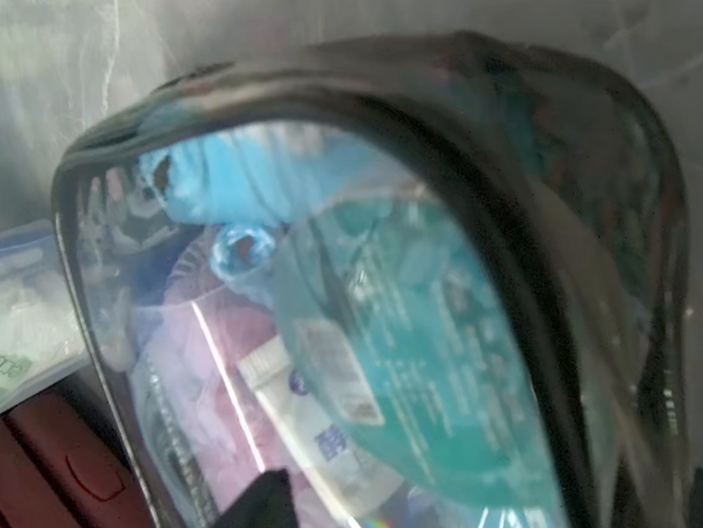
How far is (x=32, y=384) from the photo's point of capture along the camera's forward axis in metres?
0.303

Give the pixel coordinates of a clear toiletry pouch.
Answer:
(386, 301)

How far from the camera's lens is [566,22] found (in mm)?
80

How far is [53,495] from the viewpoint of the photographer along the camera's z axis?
0.341 metres

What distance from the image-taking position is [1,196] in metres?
0.367

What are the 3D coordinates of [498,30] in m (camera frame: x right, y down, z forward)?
(0.025, -0.037, 0.089)

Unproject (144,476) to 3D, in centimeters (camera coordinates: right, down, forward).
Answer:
(-4.8, 4.8, 16.4)

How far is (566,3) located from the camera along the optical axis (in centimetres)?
7.9

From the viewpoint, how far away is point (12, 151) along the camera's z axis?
32.2cm

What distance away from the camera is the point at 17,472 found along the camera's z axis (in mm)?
352

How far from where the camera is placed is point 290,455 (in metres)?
0.140
